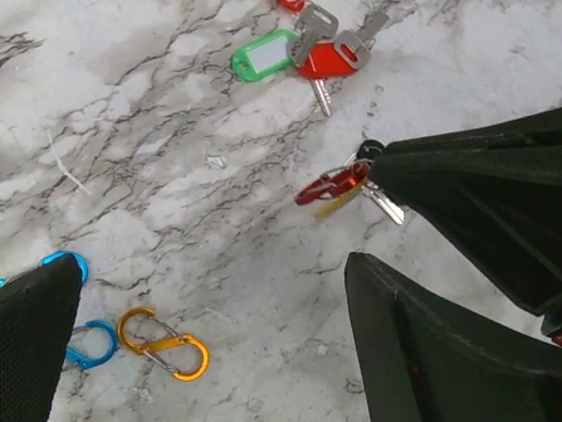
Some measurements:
(1) To drag the orange S-clip away from the centre of the photo, which way should it be pulled, left or right?
a: left
b: right
Solution: a: left
(2) With image rows numbered from the top starting at zero, is the row number of the green tag seen at (x=255, y=61) larger than that of the orange S-clip?
a: no
b: yes
Solution: a: no
(3) Turn this picture through a half turn: is the orange S-clip then on the left or right of it?
a: right
b: left
Solution: a: right
